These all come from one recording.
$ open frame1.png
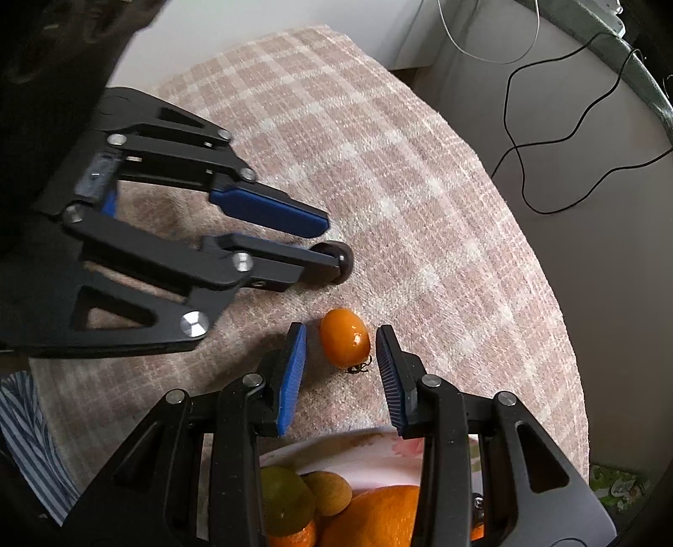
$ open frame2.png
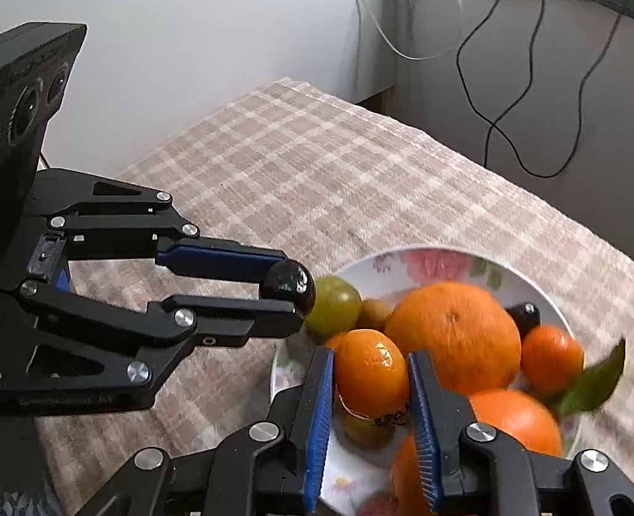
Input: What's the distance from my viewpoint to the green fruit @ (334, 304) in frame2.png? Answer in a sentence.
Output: The green fruit @ (334, 304) in frame2.png has a depth from the camera of 200 millimeters.
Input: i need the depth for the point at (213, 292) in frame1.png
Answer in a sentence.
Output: The distance from the camera to the point at (213, 292) in frame1.png is 75 millimeters.
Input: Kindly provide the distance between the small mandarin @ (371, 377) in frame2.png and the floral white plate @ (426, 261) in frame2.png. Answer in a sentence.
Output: The small mandarin @ (371, 377) in frame2.png and the floral white plate @ (426, 261) in frame2.png are 147 millimeters apart.
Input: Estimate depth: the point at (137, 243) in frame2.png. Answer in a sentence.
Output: The estimated depth of the point at (137, 243) in frame2.png from the camera is 157 millimeters.
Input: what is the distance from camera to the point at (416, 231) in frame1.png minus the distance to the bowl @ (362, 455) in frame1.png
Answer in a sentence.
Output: The distance from the camera to the point at (416, 231) in frame1.png exceeds that to the bowl @ (362, 455) in frame1.png by 53 millimeters.
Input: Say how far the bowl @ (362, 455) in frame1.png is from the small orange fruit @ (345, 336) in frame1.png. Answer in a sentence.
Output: The bowl @ (362, 455) in frame1.png and the small orange fruit @ (345, 336) in frame1.png are 60 millimeters apart.
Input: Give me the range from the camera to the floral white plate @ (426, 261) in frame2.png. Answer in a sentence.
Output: The distance between the lens and the floral white plate @ (426, 261) in frame2.png is 237 millimeters.
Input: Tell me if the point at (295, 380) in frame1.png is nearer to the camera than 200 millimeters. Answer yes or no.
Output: Yes.
